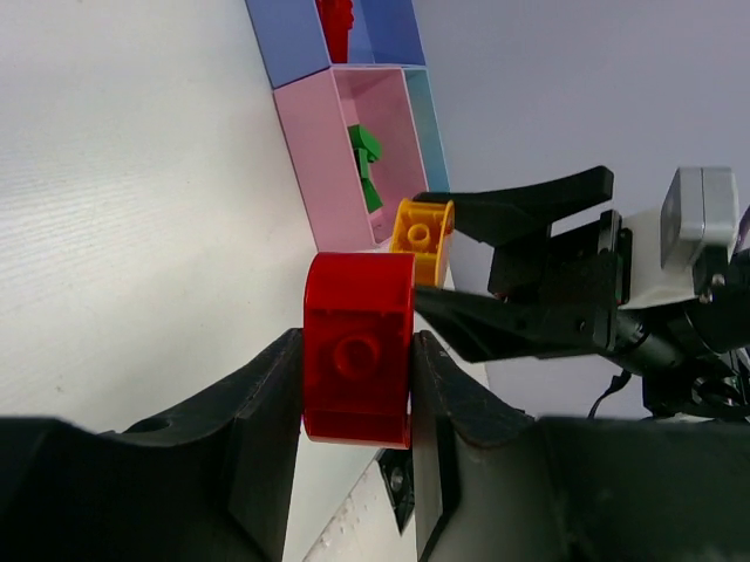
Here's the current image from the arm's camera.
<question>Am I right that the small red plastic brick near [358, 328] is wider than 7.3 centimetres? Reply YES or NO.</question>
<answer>NO</answer>
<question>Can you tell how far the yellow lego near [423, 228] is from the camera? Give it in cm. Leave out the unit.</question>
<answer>27.5</answer>
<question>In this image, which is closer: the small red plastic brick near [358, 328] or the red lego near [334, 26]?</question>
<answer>small red plastic brick</answer>
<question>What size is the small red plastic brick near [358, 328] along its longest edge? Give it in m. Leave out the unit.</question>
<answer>0.055</answer>
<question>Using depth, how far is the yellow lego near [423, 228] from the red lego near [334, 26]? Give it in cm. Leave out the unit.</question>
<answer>32.5</answer>
